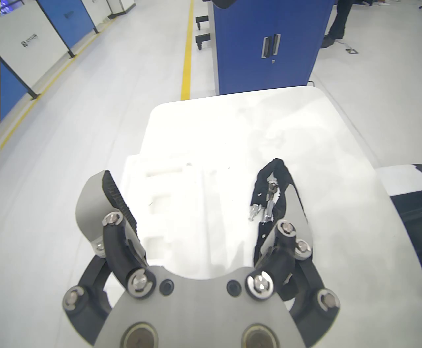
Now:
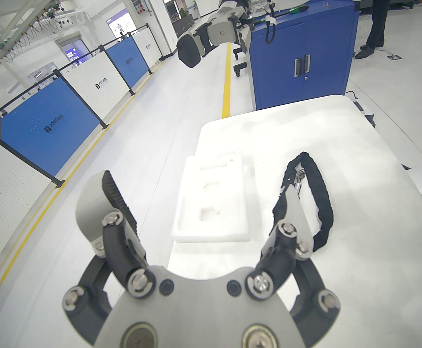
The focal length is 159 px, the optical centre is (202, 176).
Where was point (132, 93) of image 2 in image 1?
[72, 55]
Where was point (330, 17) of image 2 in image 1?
out of view
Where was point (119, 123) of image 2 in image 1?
[54, 93]
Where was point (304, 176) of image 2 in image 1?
[277, 190]
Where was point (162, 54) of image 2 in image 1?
[112, 11]
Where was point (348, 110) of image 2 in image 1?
[322, 107]
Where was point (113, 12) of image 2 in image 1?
out of view
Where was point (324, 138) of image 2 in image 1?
[296, 139]
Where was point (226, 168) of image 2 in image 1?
[182, 175]
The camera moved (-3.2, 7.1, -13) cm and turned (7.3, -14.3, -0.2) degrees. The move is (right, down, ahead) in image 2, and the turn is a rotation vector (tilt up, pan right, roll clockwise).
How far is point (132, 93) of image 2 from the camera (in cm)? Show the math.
In image 1: (72, 55)
Lens distortion: too large to triangulate
Depth ≈ 402.0 cm
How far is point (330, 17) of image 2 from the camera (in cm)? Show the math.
In image 1: out of view, so can't triangulate
Depth ≈ 76.6 cm
